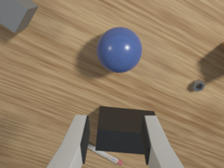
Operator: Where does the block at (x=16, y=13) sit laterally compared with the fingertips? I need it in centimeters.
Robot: left by 11.0 cm
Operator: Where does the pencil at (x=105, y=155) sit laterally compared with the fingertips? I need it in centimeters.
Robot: left by 1.8 cm
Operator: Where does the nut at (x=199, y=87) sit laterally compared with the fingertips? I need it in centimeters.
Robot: right by 13.1 cm
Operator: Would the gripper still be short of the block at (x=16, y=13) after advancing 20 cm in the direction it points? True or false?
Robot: false
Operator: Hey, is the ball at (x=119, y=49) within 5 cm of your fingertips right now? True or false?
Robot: false
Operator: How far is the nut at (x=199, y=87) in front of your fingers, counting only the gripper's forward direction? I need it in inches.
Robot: 6.8 in
